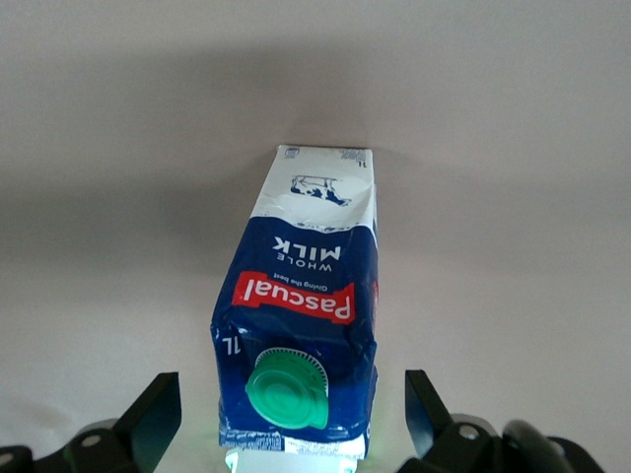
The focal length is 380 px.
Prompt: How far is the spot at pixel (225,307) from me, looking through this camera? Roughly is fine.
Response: Its depth is about 16 cm.

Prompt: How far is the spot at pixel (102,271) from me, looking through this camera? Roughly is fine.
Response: Its depth is about 39 cm.

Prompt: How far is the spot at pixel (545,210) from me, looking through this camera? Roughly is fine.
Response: Its depth is about 32 cm.

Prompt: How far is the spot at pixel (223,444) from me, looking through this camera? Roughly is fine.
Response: Its depth is about 18 cm.

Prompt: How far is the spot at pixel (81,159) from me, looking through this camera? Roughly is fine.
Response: Its depth is about 33 cm.

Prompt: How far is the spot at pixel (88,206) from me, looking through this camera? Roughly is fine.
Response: Its depth is about 35 cm.

